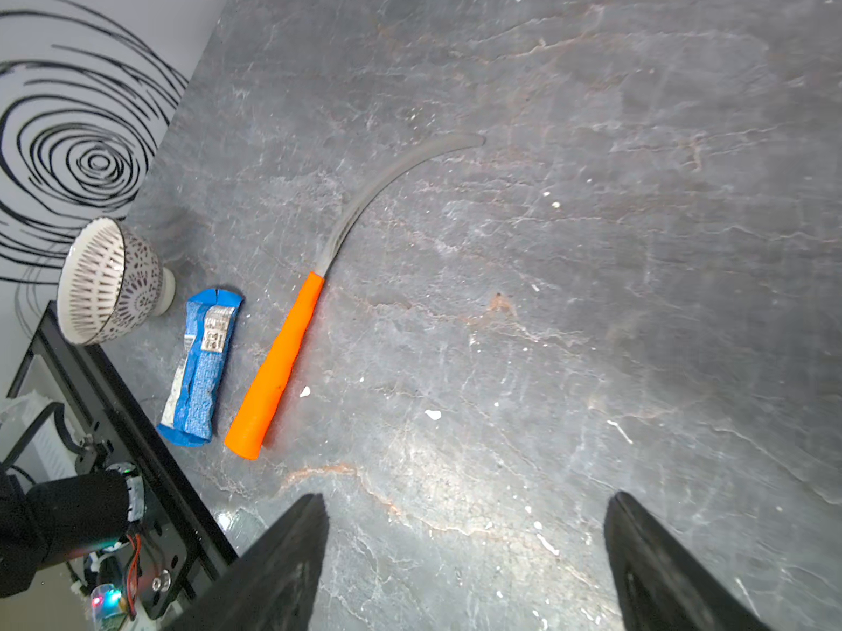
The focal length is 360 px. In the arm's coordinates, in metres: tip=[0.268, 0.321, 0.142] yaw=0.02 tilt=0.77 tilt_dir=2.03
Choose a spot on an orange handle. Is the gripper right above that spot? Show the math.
Orange handle: pixel (244, 439)
Spot straight below the gripper: (553, 448)
Gap right in the picture: about -0.231 m
Gap up in the picture: about -0.004 m
Picture right, in the arm's axes = (cos(yaw), sin(yaw)) = (cos(0.02), sin(0.02)) = (1.000, 0.020)
Picture up, in the arm's axes = (-sin(yaw), cos(yaw)) = (-0.020, 1.000)
Move = gap right * picture right + gap up * picture up = -0.231 * (1.000, 0.020) + (-0.004) * (-0.020, 1.000) = (-0.231, -0.009) m
Target = tip + move = (0.268, 0.321) + (-0.231, -0.009) = (0.037, 0.312) m
Length of the move = sqrt((-0.231)^2 + (-0.009)^2) = 0.231 m
Lined up (within 0.02 m)? 0.231 >= 0.02, so no
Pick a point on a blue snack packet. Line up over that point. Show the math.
Blue snack packet: pixel (211, 309)
Spot straight below the gripper: (553, 448)
Gap right in the picture: about -0.297 m
Gap up in the picture: about 0.096 m
Picture right, in the arm's axes = (cos(yaw), sin(yaw)) = (cos(0.02), sin(0.02)) = (1.000, 0.020)
Picture up, in the arm's axes = (-sin(yaw), cos(yaw)) = (-0.020, 1.000)
Move = gap right * picture right + gap up * picture up = -0.297 * (1.000, 0.020) + 0.096 * (-0.020, 1.000) = (-0.299, 0.090) m
Target = tip + move = (0.268, 0.321) + (-0.299, 0.090) = (-0.031, 0.411) m
Length of the move = sqrt((-0.299)^2 + 0.090^2) = 0.312 m
Lined up before the move (within 0.02 m)? 0.312 >= 0.02, so no
